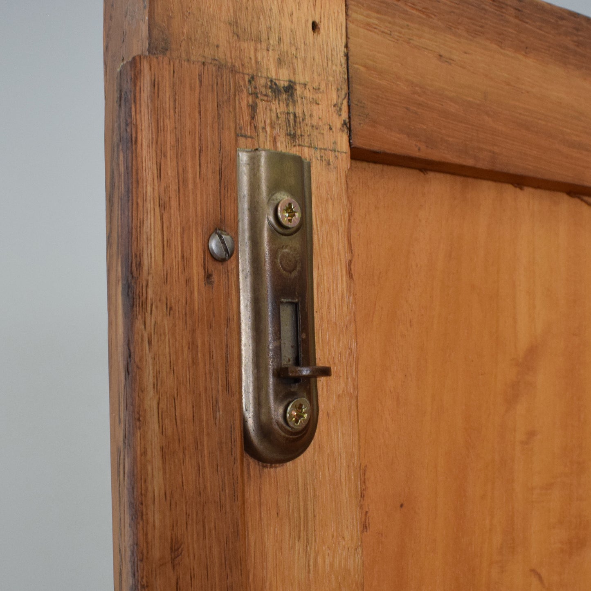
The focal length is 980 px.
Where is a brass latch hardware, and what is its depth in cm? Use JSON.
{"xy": [277, 305], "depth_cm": 26.6}
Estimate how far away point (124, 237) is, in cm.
24.6
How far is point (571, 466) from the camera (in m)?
0.351
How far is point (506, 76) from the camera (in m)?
0.332
